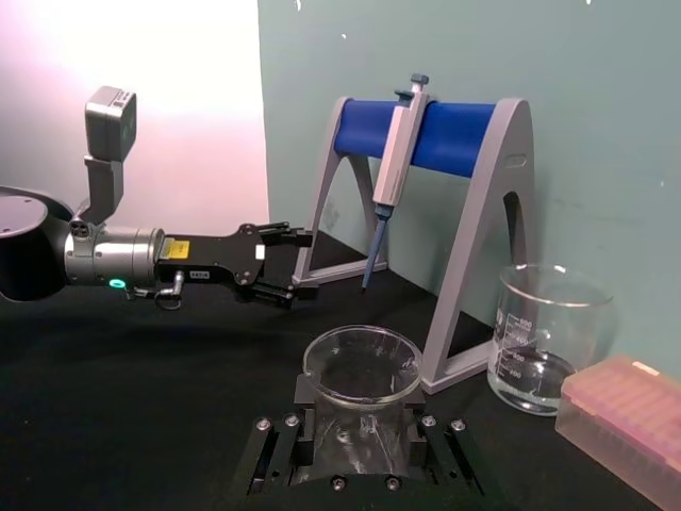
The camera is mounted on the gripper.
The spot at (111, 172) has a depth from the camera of 12 inches.
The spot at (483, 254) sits 21 inches from the camera.
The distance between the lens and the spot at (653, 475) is 12 inches.
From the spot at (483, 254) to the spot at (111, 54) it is 35 inches.
